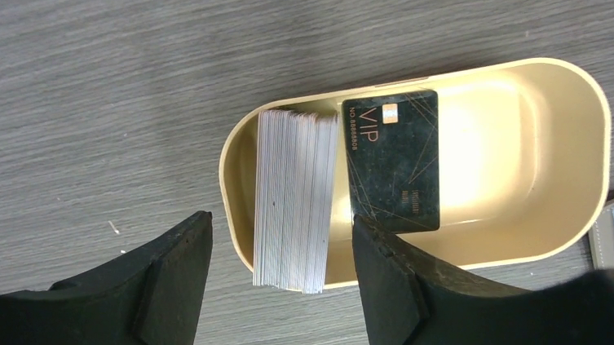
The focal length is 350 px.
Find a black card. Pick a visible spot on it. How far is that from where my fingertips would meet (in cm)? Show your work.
Where the fingertips would meet: at (281, 220), depth ≈ 14.9 cm
Black card: at (391, 121), depth ≈ 20.4 cm
Ahead = object depth - fingertip depth = 20.4 - 14.9 = 5.5 cm
Right of the fingertips ≈ 6.3 cm
Down from the fingertips ≈ -5.0 cm
Distance = sqrt(ahead^2 + right^2 + down^2) = sqrt(5.5^2 + 6.3^2 + (-5.0)^2) = 9.7 cm
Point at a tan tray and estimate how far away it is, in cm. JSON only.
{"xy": [525, 114], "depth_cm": 20.3}
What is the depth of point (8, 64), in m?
0.213
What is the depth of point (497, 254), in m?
0.186
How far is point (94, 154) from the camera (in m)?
0.223
